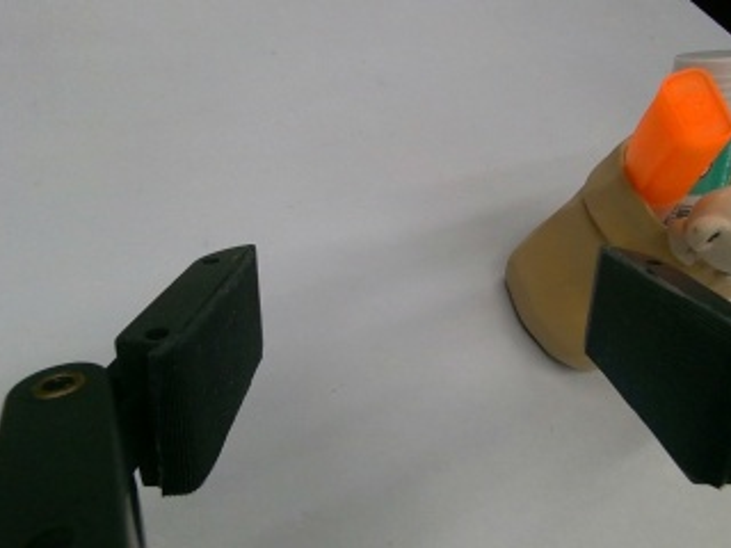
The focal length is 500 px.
(1) How long is the orange marker near <679, 138> from one end to the other, in millimetres? Roughly is fine.
Solution: 38 millimeters
(2) Does the width of the orange marker near <679, 138> exceed 10 millimeters?
Solution: Yes
